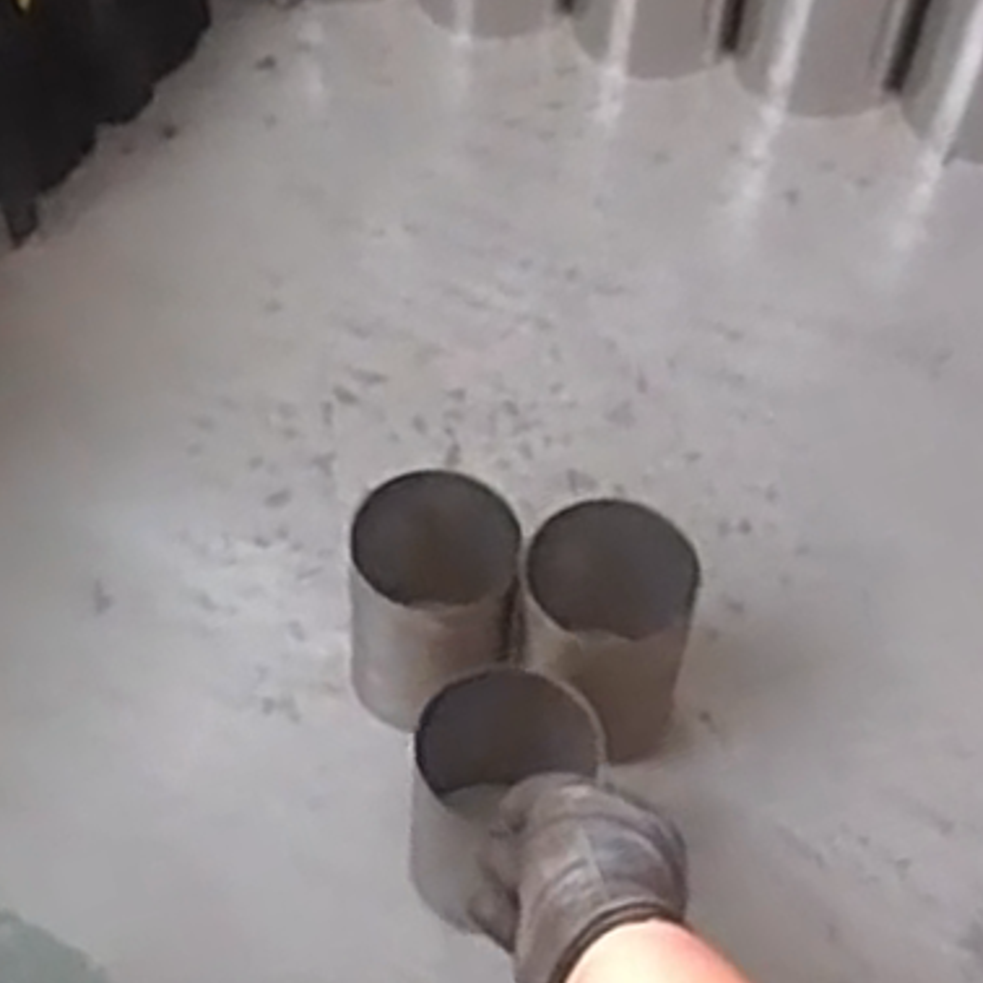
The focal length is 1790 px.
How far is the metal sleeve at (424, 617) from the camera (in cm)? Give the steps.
Opposite edges: (410, 471), (410, 732)
Physical size ≈ 14.4 cm
Size in the image = 732 - 471 = 261 px
Depth = focal length · physical size / size in the image = 1790 · 14.4 / 261 = 98.8 cm
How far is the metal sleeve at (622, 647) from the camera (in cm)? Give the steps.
Opposite edges: (613, 498), (615, 765)
Physical size ≈ 14.4 cm
Size in the image = √((615 - 613)² + (765 - 498)²) = 267 px
Depth = focal length · physical size / size in the image = 1790 · 14.4 / 267 = 96.5 cm
